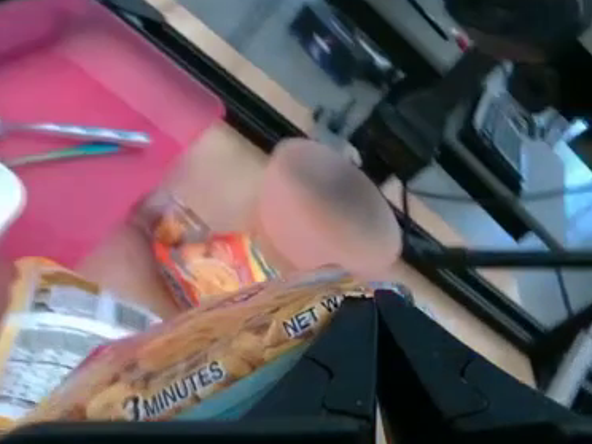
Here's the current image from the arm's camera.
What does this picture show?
A tilted, blurry close-up of a dark gripper at a food package on a tabletop, with other packets, a pinkish rounded object and a pink tray nearby and dark equipment behind.
The point at (42, 301) or the point at (498, 24), which one's closer?
The point at (498, 24)
What is the distance between the camera and the point at (53, 93)? Don't use digits.
Forty-nine centimetres
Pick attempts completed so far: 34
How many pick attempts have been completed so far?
34 pick attempts
what is distance of the point @ (38, 128) to the camera
Don't use digits.
Forty-four centimetres
From the camera, how far is the point at (128, 91)? Don't use digits.
Fifty-four centimetres
